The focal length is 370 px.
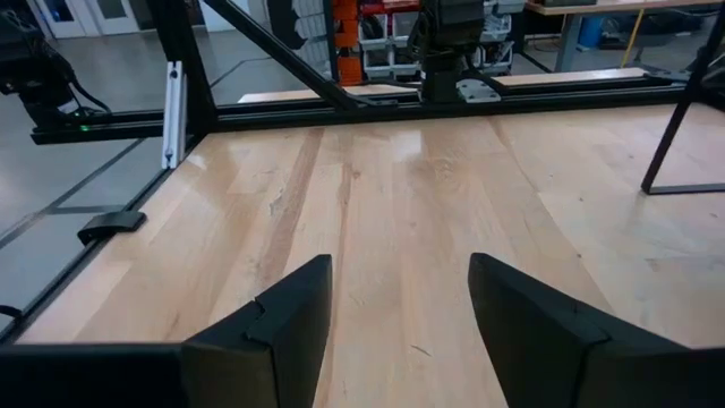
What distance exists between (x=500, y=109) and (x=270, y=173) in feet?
1.118

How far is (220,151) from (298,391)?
0.488 meters

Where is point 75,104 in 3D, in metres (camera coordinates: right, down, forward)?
(-0.465, -0.167, 0.588)

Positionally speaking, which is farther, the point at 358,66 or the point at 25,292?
the point at 358,66

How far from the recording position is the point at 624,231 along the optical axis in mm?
312

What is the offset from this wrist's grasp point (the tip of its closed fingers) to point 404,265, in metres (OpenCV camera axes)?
(0.021, 0.027, 0.190)

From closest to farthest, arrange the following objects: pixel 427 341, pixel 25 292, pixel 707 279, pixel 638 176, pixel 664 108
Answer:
pixel 427 341, pixel 707 279, pixel 25 292, pixel 638 176, pixel 664 108

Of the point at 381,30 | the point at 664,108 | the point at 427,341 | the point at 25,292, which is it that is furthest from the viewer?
the point at 381,30

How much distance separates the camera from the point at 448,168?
1.390ft

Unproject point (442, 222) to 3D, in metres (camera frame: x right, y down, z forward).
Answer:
(0.070, 0.013, 0.342)

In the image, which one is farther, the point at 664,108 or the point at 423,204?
the point at 664,108

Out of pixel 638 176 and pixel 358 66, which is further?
pixel 358 66

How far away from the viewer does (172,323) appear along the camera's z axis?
26.7 centimetres

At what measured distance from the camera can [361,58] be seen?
217.8 cm

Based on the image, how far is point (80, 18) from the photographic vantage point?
397.9 cm

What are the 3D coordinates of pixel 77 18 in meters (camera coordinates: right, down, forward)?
(-3.108, -2.050, 3.965)

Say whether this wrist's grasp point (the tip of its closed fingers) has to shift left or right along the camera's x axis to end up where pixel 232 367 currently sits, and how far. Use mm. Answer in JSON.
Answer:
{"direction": "left", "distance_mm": 27}

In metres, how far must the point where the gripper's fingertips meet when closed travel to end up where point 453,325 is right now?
0.158

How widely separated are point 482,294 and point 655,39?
3.547 metres

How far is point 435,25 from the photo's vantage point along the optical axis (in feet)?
1.541

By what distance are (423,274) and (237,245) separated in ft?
0.555

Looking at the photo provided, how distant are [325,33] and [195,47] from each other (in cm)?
235.9

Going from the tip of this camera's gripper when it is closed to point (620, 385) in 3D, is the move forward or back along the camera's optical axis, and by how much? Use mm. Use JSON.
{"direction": "back", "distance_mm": 57}

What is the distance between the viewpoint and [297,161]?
18.33 inches

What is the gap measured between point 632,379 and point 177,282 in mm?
317

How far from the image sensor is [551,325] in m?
0.067

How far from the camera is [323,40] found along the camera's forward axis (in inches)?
104.81
